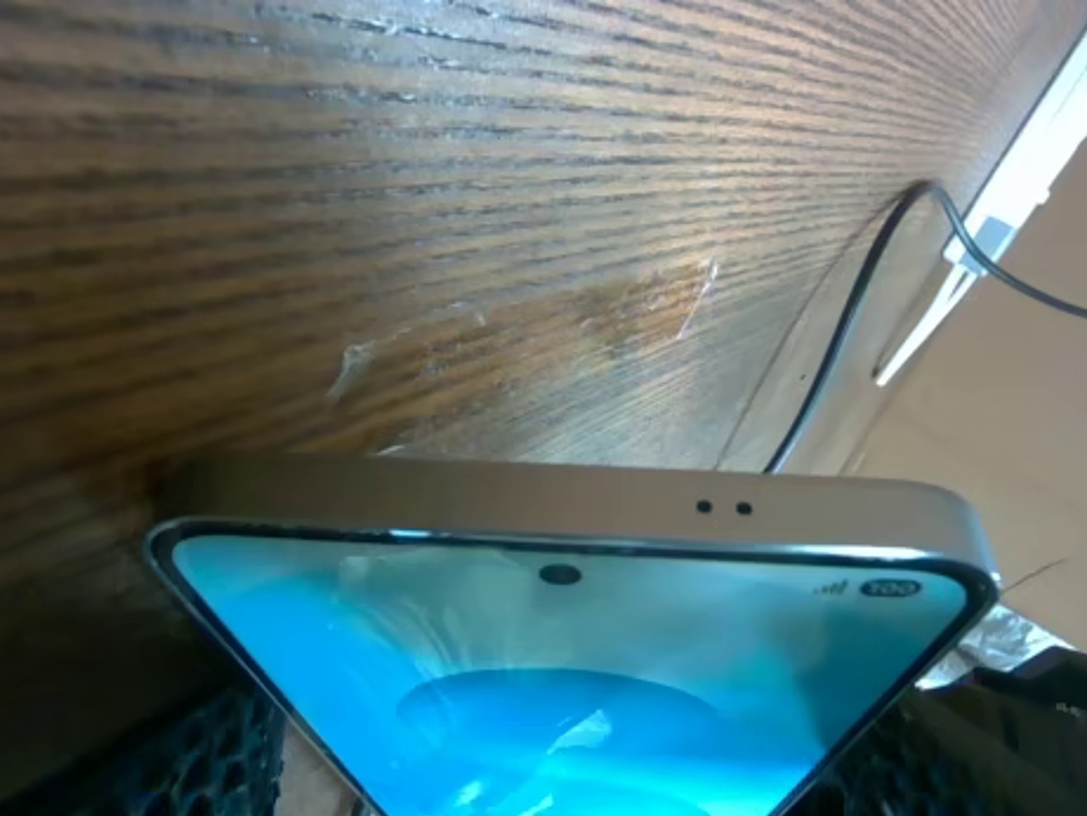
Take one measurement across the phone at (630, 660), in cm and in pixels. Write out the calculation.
Physical size ≈ 7.2 cm
Edge pixels: (223, 644), (920, 673)
Apparent size = sqrt((920 - 223)^2 + (673 - 644)^2) = 698 px
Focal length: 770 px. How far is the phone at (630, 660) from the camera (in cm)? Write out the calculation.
Depth = focal length * physical size / apparent size = 770 * 7.2 / 698 = 7.9 cm
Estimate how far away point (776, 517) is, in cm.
6.4
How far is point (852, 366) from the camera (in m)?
0.39
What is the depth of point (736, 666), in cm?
7.9
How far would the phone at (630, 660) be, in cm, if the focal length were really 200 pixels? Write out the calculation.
Depth = focal length * physical size / apparent size = 200 * 7.2 / 698 = 2.1 cm
